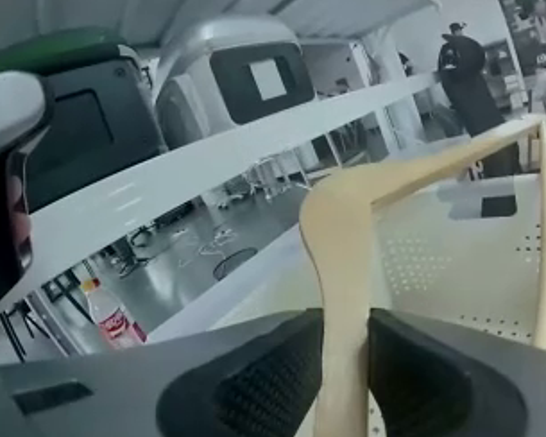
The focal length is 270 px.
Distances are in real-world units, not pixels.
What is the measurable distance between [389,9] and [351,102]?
1.080m

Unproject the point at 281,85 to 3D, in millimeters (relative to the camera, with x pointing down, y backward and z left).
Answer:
(-276, -528, -9)

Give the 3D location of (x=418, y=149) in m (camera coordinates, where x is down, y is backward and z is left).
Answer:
(-0.437, -1.525, -0.923)

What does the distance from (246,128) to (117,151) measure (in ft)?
0.564

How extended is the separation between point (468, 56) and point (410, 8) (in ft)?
2.100

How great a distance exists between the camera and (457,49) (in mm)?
642

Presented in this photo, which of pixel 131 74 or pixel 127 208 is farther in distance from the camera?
pixel 131 74

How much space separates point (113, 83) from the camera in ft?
1.066

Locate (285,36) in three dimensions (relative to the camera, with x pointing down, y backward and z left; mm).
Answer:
(-395, -519, -8)

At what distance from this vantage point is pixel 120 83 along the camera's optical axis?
330 mm

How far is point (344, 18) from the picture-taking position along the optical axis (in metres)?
1.023

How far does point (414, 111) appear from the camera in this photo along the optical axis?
5.423 ft

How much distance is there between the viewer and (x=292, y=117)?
34.5 cm

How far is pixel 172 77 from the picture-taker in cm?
46.1

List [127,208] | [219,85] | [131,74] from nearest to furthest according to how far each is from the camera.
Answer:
[127,208] < [131,74] < [219,85]

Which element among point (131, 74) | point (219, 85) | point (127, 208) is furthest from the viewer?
point (219, 85)

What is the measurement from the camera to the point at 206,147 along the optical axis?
27.7cm

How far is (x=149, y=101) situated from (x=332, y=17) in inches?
40.06

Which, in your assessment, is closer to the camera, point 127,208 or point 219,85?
point 127,208

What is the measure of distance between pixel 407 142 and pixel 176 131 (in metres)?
1.664

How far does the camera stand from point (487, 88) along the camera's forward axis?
2.735ft

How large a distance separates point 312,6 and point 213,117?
720 millimetres

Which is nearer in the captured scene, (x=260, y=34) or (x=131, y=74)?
(x=131, y=74)
